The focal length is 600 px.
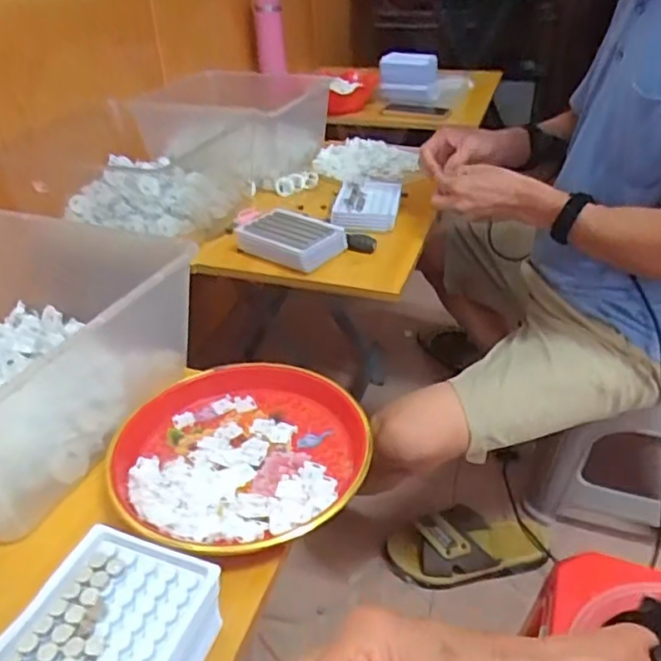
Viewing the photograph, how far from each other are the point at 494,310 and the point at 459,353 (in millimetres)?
339

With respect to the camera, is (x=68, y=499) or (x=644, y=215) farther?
(x=644, y=215)

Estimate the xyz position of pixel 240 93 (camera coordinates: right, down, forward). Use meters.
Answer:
(-0.169, -0.443, 1.128)

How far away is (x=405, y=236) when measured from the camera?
2.981 feet

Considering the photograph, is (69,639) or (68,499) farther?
(68,499)

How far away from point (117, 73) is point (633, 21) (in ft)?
3.066

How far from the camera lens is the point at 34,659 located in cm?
33.2

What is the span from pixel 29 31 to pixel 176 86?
0.323 metres

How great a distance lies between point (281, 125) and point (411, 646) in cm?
93.9

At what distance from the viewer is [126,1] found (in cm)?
107.0

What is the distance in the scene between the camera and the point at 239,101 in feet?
3.762

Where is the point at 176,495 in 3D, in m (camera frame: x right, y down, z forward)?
(-0.126, 0.135, 0.492)

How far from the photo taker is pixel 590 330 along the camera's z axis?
0.844 m

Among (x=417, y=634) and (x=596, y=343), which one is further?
(x=596, y=343)

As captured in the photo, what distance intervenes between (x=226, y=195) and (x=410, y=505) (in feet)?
2.098

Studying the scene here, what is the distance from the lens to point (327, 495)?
1.621ft

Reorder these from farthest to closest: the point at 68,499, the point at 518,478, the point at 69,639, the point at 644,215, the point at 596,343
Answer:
the point at 518,478 > the point at 596,343 > the point at 644,215 > the point at 68,499 > the point at 69,639

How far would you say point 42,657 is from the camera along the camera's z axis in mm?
333

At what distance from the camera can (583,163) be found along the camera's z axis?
33.74 inches

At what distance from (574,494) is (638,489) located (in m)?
0.101

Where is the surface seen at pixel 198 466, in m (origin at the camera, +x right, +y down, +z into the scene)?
(-0.114, 0.117, 0.520)

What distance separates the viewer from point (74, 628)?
346 mm

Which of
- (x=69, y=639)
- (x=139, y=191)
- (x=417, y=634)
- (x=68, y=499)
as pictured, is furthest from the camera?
(x=139, y=191)
